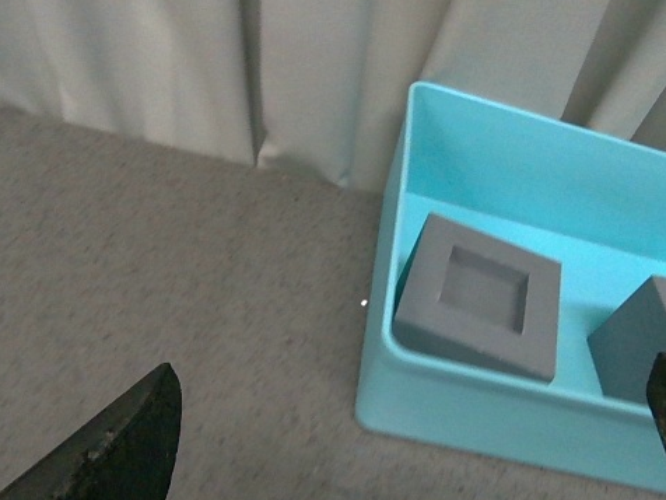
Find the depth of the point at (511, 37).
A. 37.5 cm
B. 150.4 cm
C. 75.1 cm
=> A
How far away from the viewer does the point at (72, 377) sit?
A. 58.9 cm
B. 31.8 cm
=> B
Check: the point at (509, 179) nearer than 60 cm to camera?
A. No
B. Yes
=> B
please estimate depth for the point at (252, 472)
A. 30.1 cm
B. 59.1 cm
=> A
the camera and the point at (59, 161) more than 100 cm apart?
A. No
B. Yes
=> A
